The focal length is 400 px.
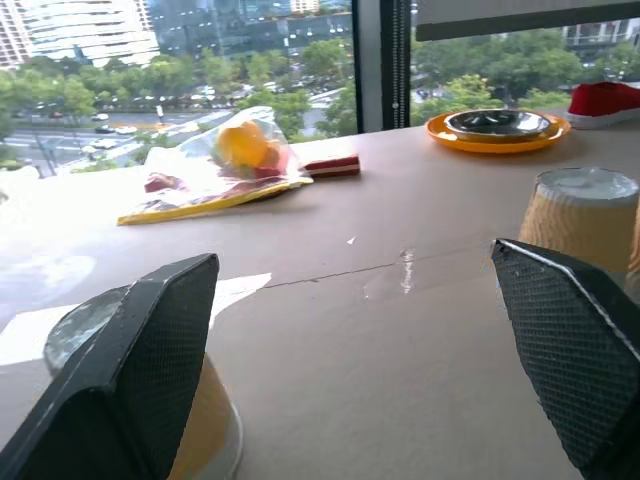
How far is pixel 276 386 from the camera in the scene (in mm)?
237

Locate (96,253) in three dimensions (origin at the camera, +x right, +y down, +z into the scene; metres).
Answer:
(-0.235, 0.013, 0.409)

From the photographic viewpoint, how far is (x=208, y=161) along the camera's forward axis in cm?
54.2

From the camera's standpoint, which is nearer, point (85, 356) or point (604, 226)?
point (85, 356)

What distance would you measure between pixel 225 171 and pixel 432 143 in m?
0.315

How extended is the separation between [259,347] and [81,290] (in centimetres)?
19.5

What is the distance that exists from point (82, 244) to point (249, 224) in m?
0.184

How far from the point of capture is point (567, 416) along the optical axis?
0.233 ft

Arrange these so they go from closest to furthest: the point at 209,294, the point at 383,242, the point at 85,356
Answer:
1. the point at 85,356
2. the point at 209,294
3. the point at 383,242

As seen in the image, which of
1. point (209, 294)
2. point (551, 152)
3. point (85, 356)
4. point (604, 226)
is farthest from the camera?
point (551, 152)

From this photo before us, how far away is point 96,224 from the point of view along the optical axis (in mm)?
469

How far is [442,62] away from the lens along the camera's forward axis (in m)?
0.968

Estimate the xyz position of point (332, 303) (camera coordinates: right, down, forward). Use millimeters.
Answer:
(8, 47, 302)

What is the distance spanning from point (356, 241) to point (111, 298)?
0.779ft

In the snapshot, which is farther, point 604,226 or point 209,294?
point 604,226

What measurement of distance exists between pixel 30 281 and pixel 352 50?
39.92 inches

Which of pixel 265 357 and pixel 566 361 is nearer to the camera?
pixel 566 361

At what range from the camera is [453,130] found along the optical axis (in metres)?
0.567

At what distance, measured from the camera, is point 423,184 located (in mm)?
484

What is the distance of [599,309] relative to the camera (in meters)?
0.065

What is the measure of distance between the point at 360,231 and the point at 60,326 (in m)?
0.281

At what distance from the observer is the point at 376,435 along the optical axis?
20.3cm

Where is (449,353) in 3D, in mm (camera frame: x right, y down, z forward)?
(80, 70, 248)
